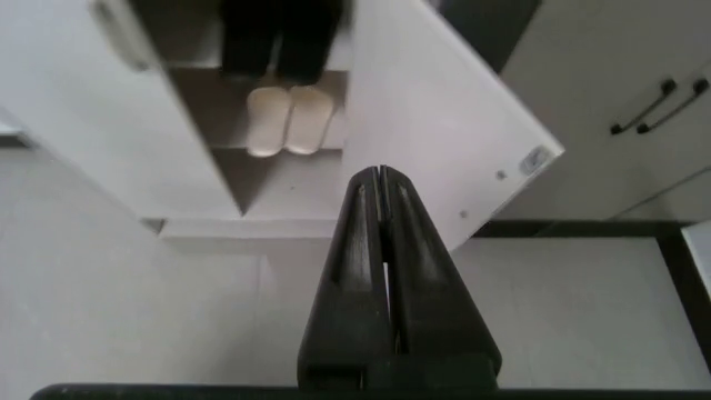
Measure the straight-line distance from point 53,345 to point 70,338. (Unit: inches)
Best guess: 1.5 in.
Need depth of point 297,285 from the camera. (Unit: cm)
Looks like 96.3 cm.
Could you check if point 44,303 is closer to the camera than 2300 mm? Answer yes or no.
Yes.
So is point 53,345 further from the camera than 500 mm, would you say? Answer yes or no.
Yes.
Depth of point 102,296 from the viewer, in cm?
Point 102,296 sits about 94.0 cm away.
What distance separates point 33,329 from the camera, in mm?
Around 899 mm.
